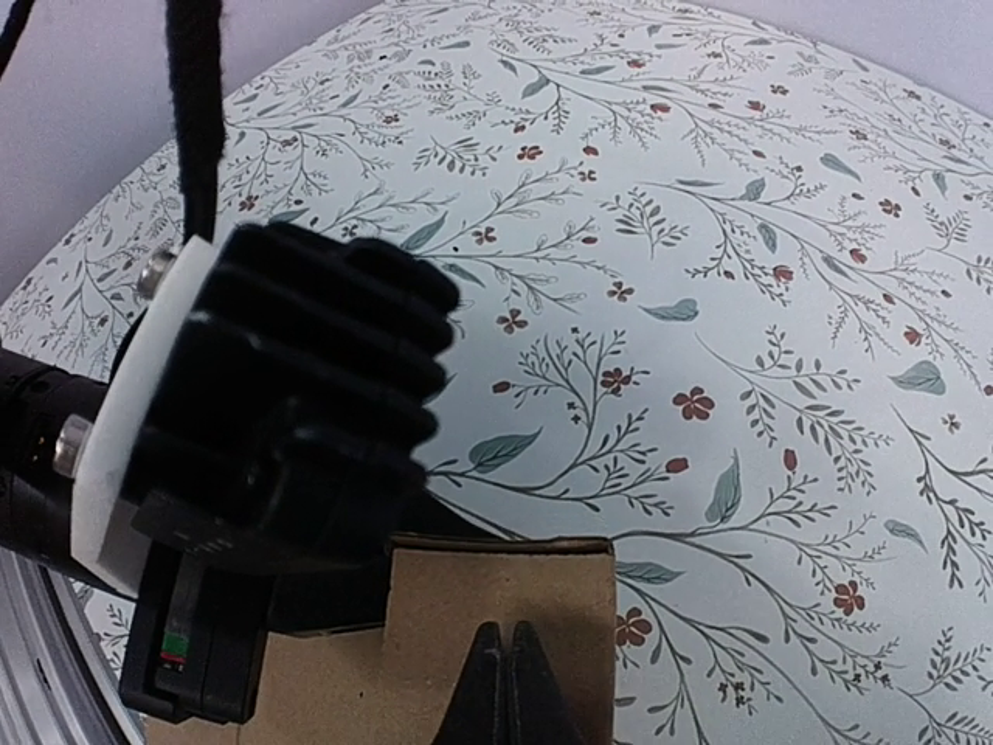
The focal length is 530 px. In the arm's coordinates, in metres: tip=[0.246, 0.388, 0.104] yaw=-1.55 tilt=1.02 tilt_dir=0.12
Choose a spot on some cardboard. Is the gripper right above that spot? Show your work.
Cardboard: pixel (366, 686)
Where the gripper would land: (504, 641)
Offset right in the image ≈ -0.033 m
Offset up in the image ≈ -0.010 m
Image right, in the arm's axes = (cos(yaw), sin(yaw)) = (cos(-1.55), sin(-1.55)) = (0.021, -1.000)
Image up, in the arm's axes = (-sin(yaw), cos(yaw)) = (1.000, 0.021)
Move = offset right × image right + offset up × image up = -0.033 × (0.021, -1.000) + (-0.010) × (1.000, 0.021) = (-0.011, 0.033) m
New position = tip + move = (0.246, 0.388) + (-0.011, 0.033) = (0.235, 0.421) m
Length of the move = √((-0.011)² + 0.033²) = 0.035 m
Lined up (within 0.02 m)? 0.035 ≥ 0.02, so no
